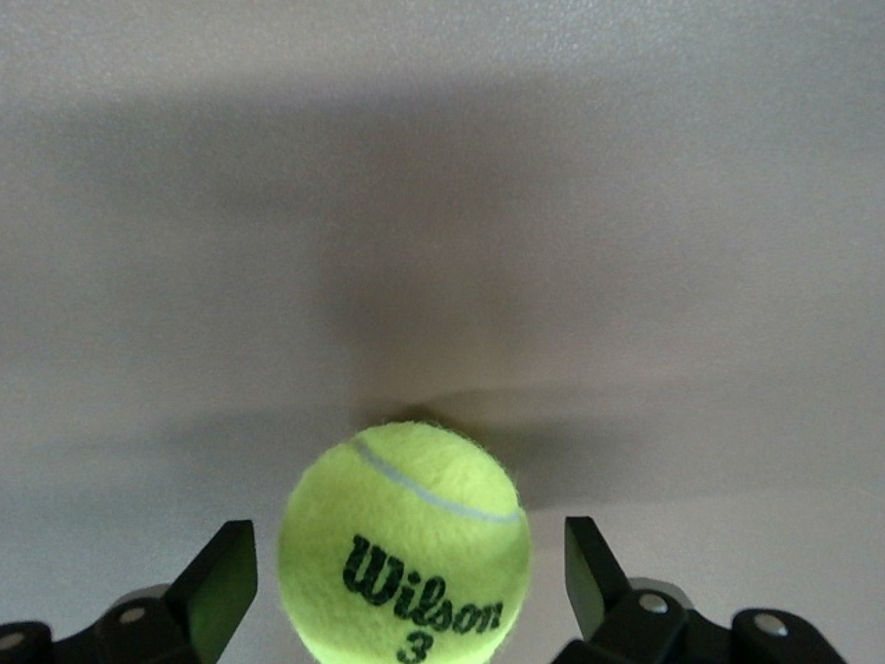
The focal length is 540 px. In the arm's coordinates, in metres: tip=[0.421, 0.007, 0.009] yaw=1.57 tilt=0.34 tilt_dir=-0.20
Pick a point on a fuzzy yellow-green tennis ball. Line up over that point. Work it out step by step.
Fuzzy yellow-green tennis ball: pixel (407, 542)
Where the gripper would land: (416, 489)
Offset right in the image ≈ 0.004 m
Offset up in the image ≈ 0.028 m (measured in the arm's xy plane; from this camera angle, the point appears below the landing spot)
Image right, in the arm's axes = (cos(yaw), sin(yaw)) = (cos(1.57), sin(1.57)) = (0.001, 1.000)
Image up, in the arm's axes = (-sin(yaw), cos(yaw)) = (-1.000, 0.001)
Move = offset right * image right + offset up * image up = 0.004 * (0.001, 1.000) + 0.028 * (-1.000, 0.001) = (-0.028, 0.004) m
Target = tip + move = (0.421, 0.007) + (-0.028, 0.004) = (0.393, 0.011) m
Length of the move = sqrt((-0.028)^2 + 0.004^2) = 0.028 m
Lined up before the move (within 0.02 m)? 0.028 >= 0.02, so no
